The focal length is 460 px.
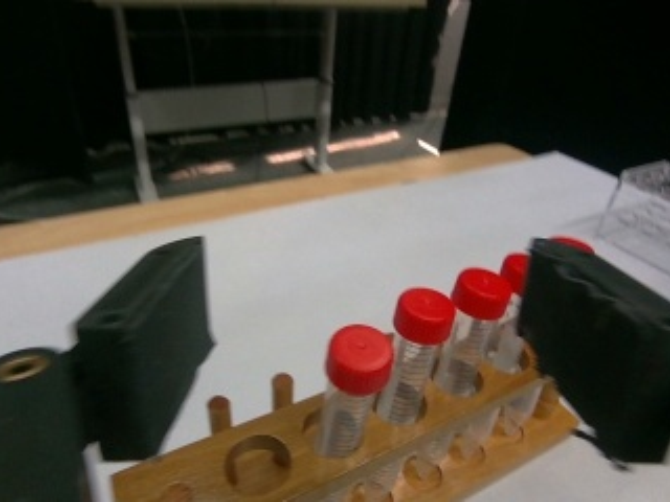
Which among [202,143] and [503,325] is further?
[202,143]

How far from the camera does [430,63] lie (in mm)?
2629

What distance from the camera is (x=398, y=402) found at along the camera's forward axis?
0.17 metres

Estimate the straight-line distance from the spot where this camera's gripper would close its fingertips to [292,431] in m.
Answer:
0.08

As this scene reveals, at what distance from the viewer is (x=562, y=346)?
0.285 ft

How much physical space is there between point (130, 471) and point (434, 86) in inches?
115.20

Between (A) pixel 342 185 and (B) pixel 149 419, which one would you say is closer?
(B) pixel 149 419

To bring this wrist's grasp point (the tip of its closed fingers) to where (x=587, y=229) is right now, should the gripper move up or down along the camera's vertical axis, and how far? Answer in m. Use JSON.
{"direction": "up", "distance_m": 0.031}

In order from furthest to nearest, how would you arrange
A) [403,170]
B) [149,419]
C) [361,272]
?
[403,170] → [361,272] → [149,419]

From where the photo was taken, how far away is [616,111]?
3.748 ft

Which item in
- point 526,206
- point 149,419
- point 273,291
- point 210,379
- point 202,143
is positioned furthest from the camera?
point 202,143

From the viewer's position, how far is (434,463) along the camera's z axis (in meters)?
0.23

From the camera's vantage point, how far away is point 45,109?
1461mm

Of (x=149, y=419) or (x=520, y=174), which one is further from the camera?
(x=520, y=174)

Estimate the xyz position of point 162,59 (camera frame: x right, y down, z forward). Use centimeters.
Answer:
(-71.4, -79.1, 185.2)

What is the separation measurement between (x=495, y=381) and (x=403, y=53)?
2580 millimetres

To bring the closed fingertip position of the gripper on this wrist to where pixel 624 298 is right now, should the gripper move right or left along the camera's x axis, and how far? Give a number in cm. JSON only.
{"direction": "right", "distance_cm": 4.0}

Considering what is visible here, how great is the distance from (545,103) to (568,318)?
1465mm

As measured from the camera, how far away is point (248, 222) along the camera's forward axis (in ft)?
1.49

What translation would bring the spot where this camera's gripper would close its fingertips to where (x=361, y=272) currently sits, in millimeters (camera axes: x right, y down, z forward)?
(16, 11, 283)

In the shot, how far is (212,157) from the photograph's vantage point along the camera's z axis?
2.08m

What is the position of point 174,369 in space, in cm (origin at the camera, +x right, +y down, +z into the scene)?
(-2.7, 2.0, 7.5)

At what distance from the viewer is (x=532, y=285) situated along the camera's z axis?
0.10m

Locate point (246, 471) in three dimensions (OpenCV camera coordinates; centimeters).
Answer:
(-3.2, 7.9, 16.1)

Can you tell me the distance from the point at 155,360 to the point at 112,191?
191.7cm

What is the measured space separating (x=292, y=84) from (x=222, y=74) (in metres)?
0.44

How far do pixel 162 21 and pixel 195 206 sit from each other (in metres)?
1.64
